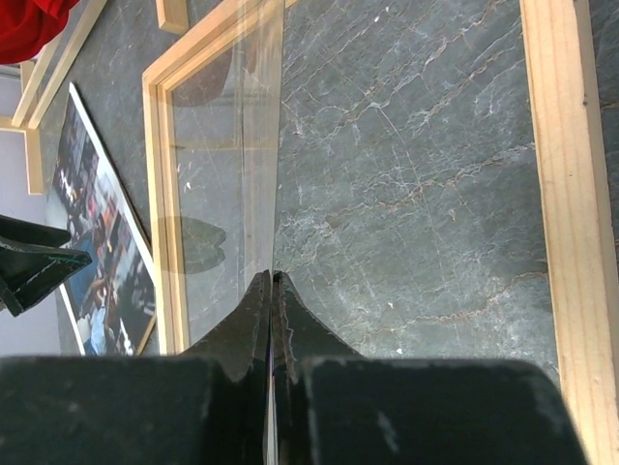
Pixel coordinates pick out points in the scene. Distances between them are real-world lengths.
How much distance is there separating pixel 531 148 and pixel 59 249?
39.6 centimetres

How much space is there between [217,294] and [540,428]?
1.070ft

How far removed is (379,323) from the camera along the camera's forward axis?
0.230 meters

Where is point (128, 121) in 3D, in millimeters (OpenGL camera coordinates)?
(-205, 125, -456)

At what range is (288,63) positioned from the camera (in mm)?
271

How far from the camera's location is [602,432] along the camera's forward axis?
14.9 centimetres

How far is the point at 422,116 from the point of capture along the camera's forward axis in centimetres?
20.8

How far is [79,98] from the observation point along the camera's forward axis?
566 millimetres

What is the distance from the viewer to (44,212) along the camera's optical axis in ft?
2.381

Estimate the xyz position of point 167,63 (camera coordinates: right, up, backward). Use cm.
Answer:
(-12.0, 14.3, -34.5)

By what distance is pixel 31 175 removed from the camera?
0.754 metres

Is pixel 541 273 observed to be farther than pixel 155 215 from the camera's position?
No

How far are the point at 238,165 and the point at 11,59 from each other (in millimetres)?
337

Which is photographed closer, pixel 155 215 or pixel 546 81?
pixel 546 81

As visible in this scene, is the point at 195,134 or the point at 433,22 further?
the point at 195,134

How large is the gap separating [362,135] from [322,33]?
70mm

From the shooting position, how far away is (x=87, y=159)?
54.7cm

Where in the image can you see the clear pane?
(221, 174)
